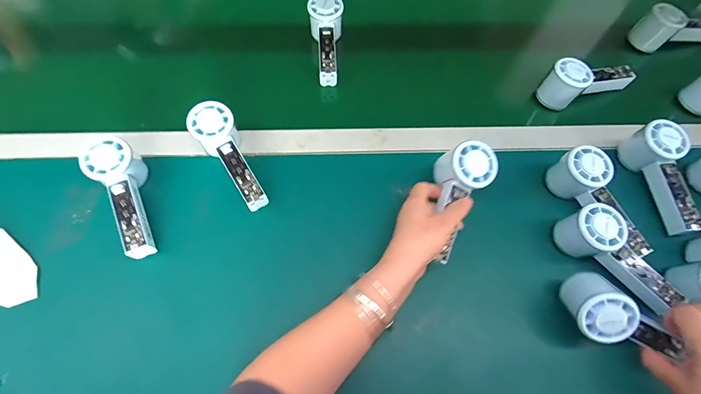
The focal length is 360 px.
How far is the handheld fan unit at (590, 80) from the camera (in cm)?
56.3
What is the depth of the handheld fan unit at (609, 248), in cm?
44.1
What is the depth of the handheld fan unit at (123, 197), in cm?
45.3
